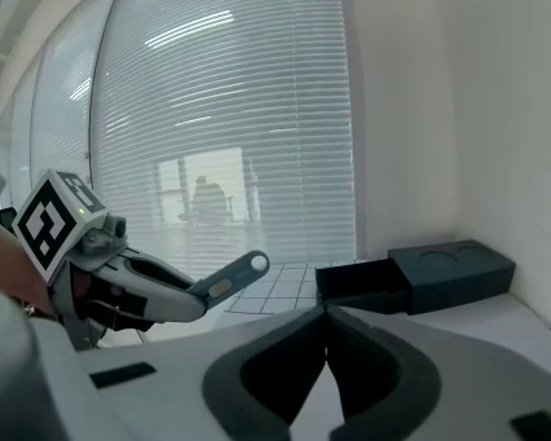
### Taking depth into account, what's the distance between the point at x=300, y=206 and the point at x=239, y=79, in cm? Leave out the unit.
42

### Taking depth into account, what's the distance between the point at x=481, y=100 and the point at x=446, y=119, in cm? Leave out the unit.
12

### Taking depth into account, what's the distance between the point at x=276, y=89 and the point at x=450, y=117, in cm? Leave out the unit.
50

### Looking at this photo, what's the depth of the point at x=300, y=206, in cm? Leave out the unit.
55

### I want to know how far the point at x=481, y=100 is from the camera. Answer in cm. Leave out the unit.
23

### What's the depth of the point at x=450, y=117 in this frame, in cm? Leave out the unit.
35

